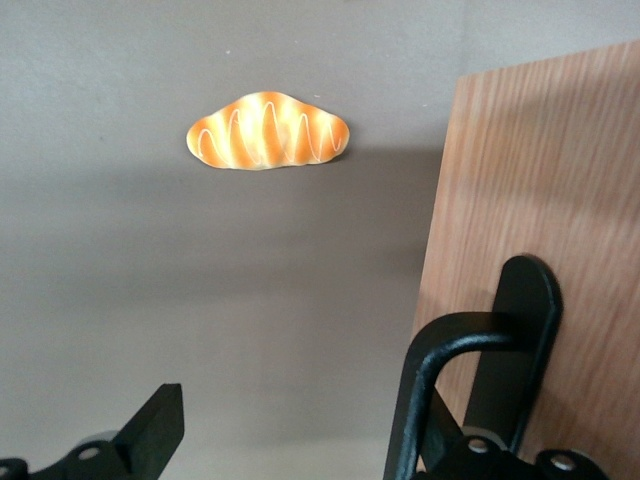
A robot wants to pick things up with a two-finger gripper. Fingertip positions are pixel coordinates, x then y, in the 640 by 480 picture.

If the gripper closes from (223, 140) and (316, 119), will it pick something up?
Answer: No

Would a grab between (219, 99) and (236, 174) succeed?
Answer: Yes

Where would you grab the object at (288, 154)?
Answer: [[263, 78], [276, 177]]

